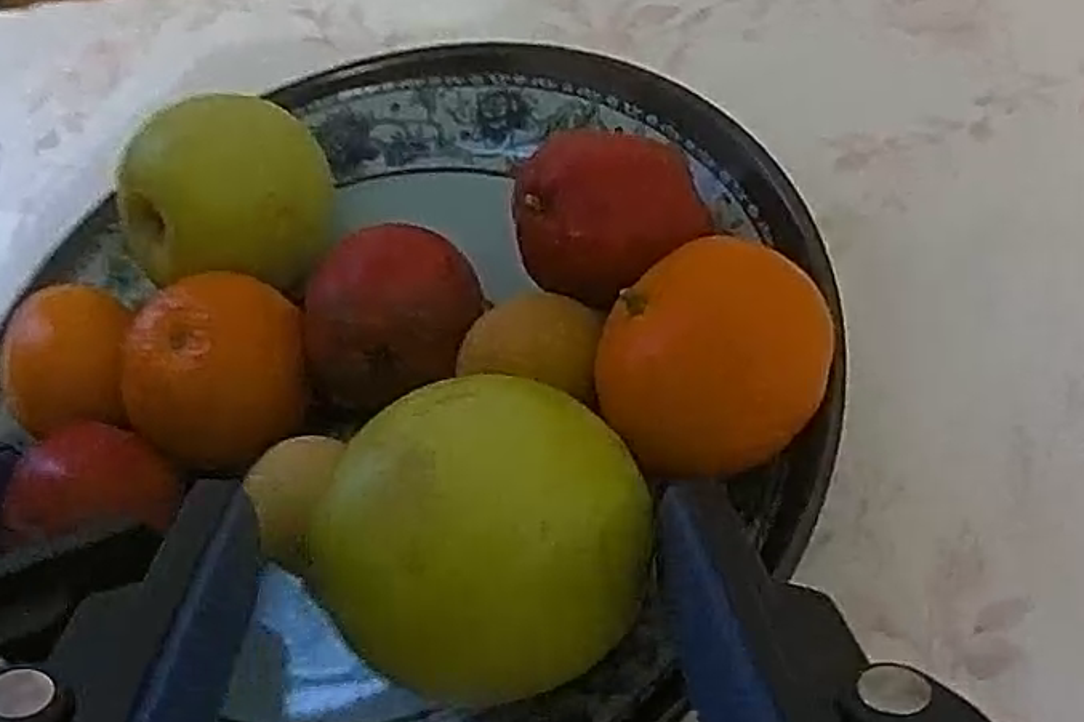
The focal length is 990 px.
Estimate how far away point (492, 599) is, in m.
0.11
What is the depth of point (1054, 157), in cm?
17.3
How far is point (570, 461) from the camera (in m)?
0.12
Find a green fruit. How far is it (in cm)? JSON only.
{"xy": [482, 521], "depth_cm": 11.2}
